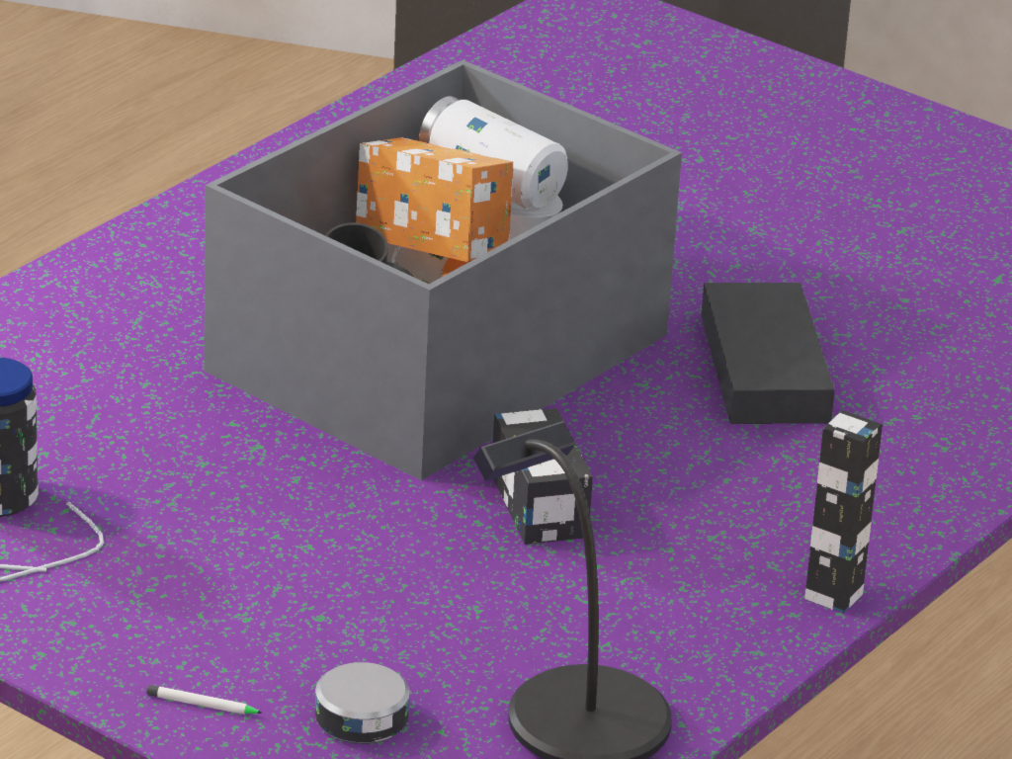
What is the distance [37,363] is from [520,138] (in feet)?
1.819

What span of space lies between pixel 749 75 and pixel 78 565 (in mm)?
1310

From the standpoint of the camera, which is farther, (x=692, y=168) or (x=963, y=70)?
(x=963, y=70)

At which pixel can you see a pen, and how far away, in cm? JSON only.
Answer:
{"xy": [201, 700], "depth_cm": 345.3}

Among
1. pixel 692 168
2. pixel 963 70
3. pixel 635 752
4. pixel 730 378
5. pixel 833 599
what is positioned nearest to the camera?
pixel 635 752

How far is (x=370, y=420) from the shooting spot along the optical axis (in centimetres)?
381.3

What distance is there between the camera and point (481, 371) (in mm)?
3809

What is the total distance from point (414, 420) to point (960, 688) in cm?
148.6

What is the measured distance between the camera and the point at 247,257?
3.842 meters

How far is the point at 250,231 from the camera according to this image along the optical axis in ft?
12.544

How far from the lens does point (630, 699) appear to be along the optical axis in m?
3.468

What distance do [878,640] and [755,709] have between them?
196 mm

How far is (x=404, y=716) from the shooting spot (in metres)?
3.432

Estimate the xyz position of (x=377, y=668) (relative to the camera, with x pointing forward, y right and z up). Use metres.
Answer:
(3.461, -0.117, -0.263)

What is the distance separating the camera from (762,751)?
4.893m

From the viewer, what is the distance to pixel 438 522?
3.735 metres

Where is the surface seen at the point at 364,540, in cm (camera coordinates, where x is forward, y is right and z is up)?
(370.2, -13.8, -15.6)

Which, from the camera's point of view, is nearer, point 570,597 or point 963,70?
point 570,597
